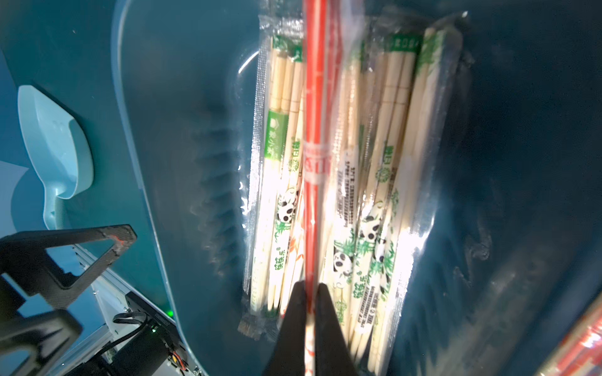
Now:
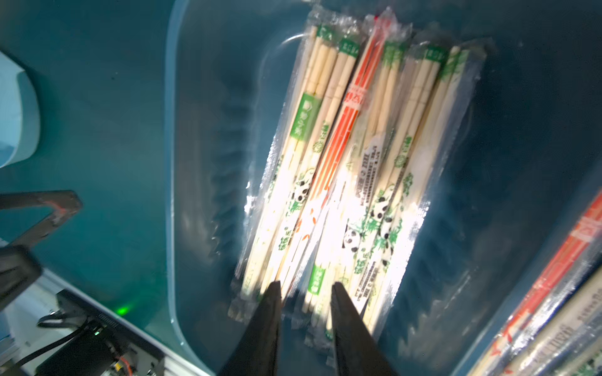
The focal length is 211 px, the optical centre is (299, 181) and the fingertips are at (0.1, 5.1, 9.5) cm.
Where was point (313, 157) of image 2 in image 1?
[291, 176]
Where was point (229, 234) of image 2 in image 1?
[233, 251]
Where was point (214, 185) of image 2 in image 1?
[210, 207]
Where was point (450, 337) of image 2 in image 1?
out of view
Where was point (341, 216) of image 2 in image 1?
[328, 237]
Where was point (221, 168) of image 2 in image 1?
[212, 190]
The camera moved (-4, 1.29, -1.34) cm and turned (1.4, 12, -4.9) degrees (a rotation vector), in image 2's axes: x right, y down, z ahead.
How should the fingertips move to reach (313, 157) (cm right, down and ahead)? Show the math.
In image 1: (291, 176)
Lens distortion: small
Without the rotation = (291, 176) rotated by (-1.4, -12, 4.9) degrees = (246, 178)
Disparity in x = 246 - 313 = -67 px
Pixels from centre = 246 - 299 = -53 px
Depth = (focal length * move right - pixels from centre * move ahead) / disparity = (211 * (-4) - (-53) * (-1.34)) / (-67) = (-844 - 71.02) / (-67) = -915.02 / (-67) = 13.7 cm
Right of the camera = (x - centre x) * depth / focal length = (313 - 299) * 13.7 / 211 = 0.9 cm
Down from the camera = (y - centre y) * depth / focal length = (157 - 181) * 13.7 / 211 = -1.6 cm
From the fingertips = (right, down, depth) - fingertips = (0.9, -1.6, 13.7) - (0.1, 5.1, 9.5) = (0.8, -6.7, 4.2) cm
Between the fingers? no
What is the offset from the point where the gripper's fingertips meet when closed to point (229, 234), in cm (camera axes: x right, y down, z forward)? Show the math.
In image 1: (233, 251)
Lens distortion: small
Without the rotation = (233, 251) rotated by (-1.4, -12, 4.9) degrees = (173, 255)
Disparity in x = 173 - 229 = -56 px
Pixels from centre = 173 - 299 = -126 px
Depth = (focal length * move right - pixels from centre * move ahead) / disparity = (211 * (-4) - (-126) * (-1.34)) / (-56) = (-844 - 168.84) / (-56) = -1012.84 / (-56) = 18.1 cm
Right of the camera ~ -6.0 cm
Down from the camera ~ 4.2 cm
From the fingertips = (right, down, depth) - fingertips = (-6.0, 4.2, 18.1) - (0.1, 5.1, 9.5) = (-6.1, -0.9, 8.6) cm
Between the fingers? no
